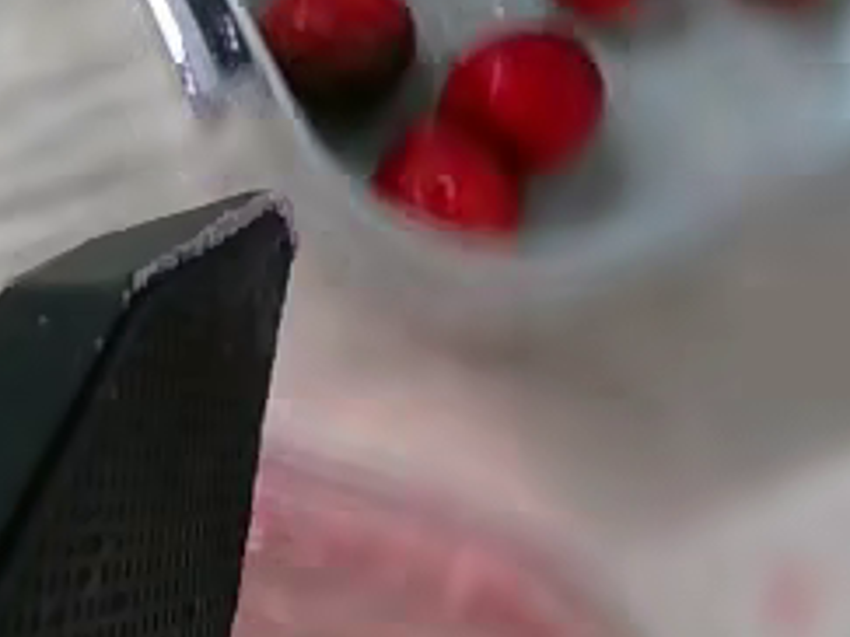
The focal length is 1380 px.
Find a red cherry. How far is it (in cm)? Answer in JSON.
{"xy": [526, 92], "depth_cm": 25.9}
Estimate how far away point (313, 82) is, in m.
0.26
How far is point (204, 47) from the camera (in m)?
0.21
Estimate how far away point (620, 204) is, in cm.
27.1
